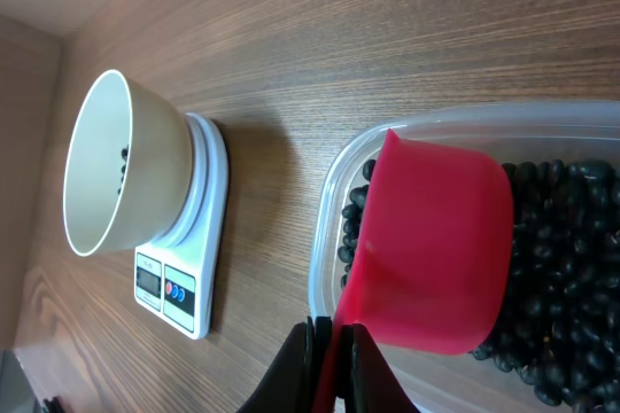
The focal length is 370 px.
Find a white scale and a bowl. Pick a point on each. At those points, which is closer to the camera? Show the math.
White scale: at (176, 258), depth: about 37.4 cm
Bowl: at (122, 204), depth: about 28.2 cm
Depths: 28.2 < 37.4
Closer to the camera: bowl
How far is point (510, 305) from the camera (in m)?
0.160
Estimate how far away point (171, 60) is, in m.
0.488
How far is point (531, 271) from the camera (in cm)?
15.8
